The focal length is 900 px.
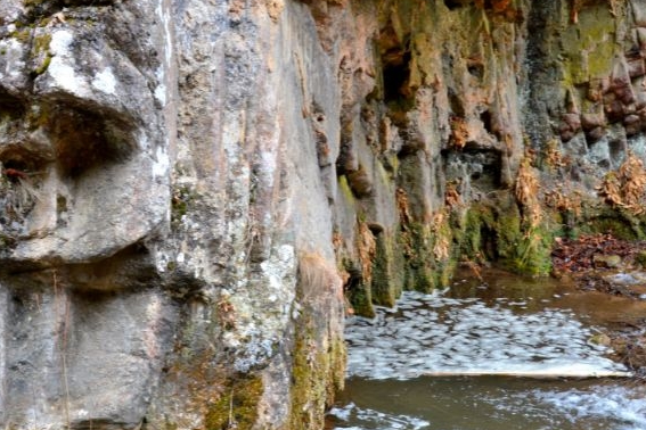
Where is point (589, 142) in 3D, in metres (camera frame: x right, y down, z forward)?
(3.97, -1.08, 13.09)

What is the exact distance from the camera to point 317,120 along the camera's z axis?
7511 millimetres

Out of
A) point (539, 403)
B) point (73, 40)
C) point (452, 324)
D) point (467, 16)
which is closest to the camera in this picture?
point (73, 40)

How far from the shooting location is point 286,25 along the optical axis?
642 centimetres

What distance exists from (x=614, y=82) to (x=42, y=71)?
10410mm

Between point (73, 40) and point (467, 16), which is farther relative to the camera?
point (467, 16)

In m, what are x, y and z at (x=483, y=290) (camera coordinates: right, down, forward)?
(1.99, 0.94, 10.97)

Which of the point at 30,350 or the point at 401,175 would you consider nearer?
the point at 30,350

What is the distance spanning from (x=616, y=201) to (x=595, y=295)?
2658mm

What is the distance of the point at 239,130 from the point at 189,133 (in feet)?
0.98

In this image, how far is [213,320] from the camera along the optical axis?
16.5 feet

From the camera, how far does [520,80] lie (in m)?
12.9

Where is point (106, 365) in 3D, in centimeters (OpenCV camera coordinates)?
(-115, 81, 487)

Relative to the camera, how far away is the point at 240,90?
5.25 meters

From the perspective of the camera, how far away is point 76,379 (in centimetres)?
485

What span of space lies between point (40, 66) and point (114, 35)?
0.39m

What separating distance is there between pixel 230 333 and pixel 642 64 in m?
10.0

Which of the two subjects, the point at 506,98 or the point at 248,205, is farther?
the point at 506,98

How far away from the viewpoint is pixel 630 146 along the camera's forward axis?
13.3 metres

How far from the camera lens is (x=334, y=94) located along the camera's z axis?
8.07 m

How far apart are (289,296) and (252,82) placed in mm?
1272

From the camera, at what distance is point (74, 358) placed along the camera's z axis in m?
4.87

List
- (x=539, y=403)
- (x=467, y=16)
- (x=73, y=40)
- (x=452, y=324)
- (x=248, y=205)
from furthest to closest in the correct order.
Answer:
(x=467, y=16) → (x=452, y=324) → (x=539, y=403) → (x=248, y=205) → (x=73, y=40)
